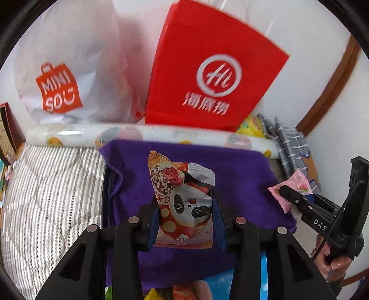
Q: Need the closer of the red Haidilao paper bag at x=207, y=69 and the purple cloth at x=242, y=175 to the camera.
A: red Haidilao paper bag
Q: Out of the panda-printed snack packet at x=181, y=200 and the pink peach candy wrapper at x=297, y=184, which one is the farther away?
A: pink peach candy wrapper
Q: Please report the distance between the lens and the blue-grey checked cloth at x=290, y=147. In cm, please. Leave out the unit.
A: 32.6
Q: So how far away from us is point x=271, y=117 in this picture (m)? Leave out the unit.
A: 0.472
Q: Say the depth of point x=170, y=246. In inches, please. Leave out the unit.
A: 4.0
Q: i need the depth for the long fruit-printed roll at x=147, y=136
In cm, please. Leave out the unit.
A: 22.4
